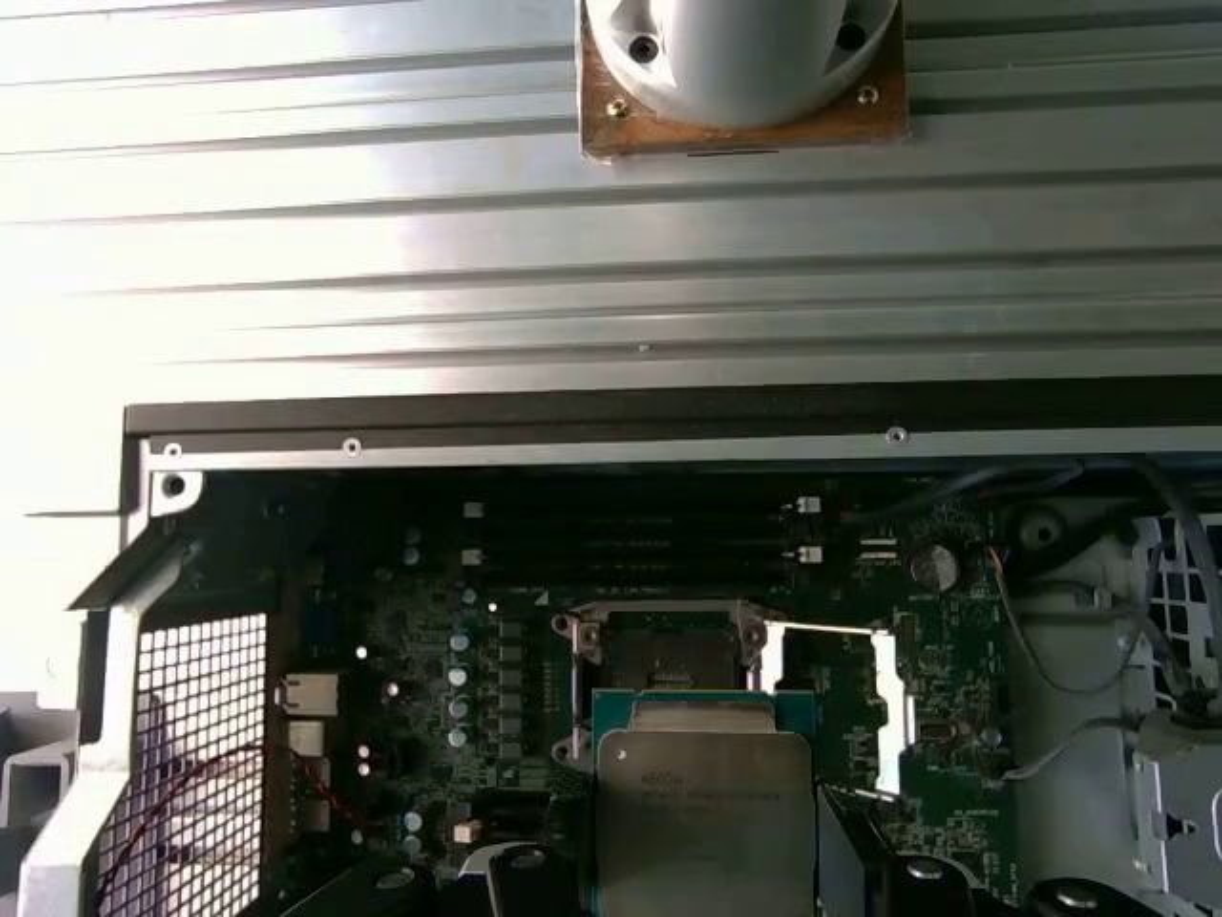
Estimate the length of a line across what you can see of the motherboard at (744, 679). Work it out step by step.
True size ≈ 30.6 cm
Opposite edges: (292, 664), (1004, 688)
Apparent size = √((1004 − 292)² + (688 − 664)²) = 712 px
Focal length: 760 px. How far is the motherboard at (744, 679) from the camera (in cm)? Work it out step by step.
Depth = focal length × true size ÷ apparent size = 760 × 30.6 ÷ 712 = 32.7 cm
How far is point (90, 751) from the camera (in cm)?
20.5
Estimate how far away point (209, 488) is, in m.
0.203
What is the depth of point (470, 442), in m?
0.184
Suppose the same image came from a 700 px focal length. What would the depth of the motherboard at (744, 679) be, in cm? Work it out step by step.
Depth = focal length × true size ÷ apparent size = 700 × 30.6 ÷ 712 = 30.1 cm
